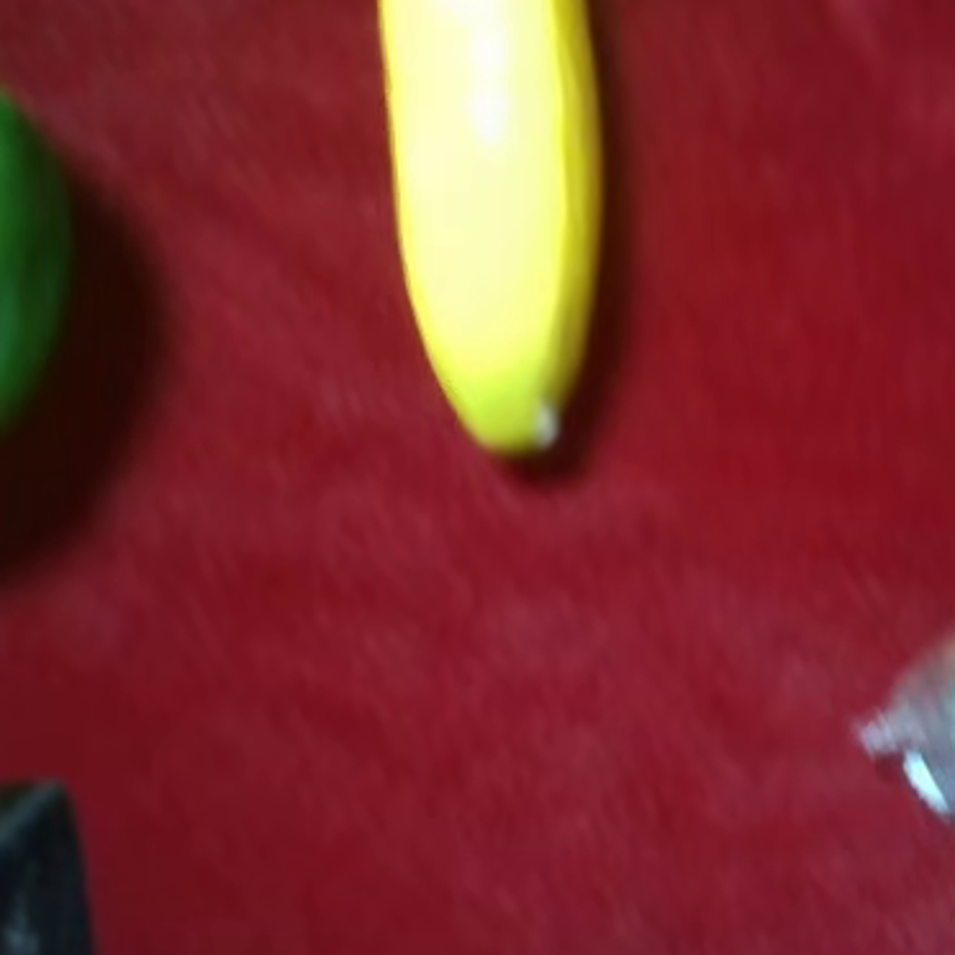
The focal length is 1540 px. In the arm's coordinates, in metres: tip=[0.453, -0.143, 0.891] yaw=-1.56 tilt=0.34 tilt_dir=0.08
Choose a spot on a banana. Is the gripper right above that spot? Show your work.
Banana: pixel (481, 11)
Spot straight below the gripper: (660, 601)
Gap right in the image ≈ -0.029 m
Gap up in the image ≈ 0.100 m
Image right, in the arm's axes = (cos(yaw), sin(yaw)) = (cos(-1.56), sin(-1.56)) = (0.011, -1.000)
Image up, in the arm's axes = (-sin(yaw), cos(yaw)) = (1.000, 0.011)
Move = gap right × image right + gap up × image up = -0.029 × (0.011, -1.000) + 0.100 × (1.000, 0.011) = (0.100, 0.030) m
Target = tip + move = (0.453, -0.143) + (0.100, 0.030) = (0.553, -0.113) m
Length of the move = √(0.100² + 0.030²) = 0.104 m
Lined up (within 0.02 m)? 0.104 ≥ 0.02, so no
